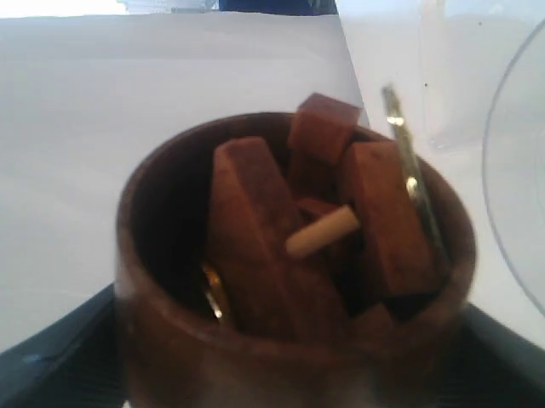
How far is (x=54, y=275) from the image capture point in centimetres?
52.4

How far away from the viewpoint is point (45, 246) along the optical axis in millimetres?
540

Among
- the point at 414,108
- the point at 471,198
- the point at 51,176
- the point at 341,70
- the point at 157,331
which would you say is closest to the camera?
the point at 157,331

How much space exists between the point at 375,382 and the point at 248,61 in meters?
0.715

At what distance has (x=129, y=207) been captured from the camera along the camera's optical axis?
8.2 centimetres

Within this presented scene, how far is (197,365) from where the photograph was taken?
0.211 feet

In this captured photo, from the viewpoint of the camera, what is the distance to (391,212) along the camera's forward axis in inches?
3.53

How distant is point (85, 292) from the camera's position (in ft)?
1.693

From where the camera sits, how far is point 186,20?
77.1cm

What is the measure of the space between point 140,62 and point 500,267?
1.991 ft

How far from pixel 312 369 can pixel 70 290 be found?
531 mm

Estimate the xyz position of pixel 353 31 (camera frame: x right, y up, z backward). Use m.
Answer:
(0.132, 0.247, -0.677)

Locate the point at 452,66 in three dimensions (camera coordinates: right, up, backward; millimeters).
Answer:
(182, 119, -424)

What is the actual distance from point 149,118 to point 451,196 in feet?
2.024

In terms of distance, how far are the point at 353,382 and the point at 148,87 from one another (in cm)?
68.5

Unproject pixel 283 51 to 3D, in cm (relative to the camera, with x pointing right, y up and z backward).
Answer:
(2.1, 24.1, -75.2)

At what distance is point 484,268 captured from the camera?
0.411 meters

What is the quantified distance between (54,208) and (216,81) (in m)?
0.317

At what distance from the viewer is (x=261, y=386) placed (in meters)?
0.061

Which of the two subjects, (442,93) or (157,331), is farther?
(442,93)

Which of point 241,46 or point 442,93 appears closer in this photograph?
point 442,93

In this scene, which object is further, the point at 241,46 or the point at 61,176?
the point at 241,46

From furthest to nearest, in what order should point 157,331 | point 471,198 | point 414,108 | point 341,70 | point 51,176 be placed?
point 341,70 → point 51,176 → point 414,108 → point 471,198 → point 157,331
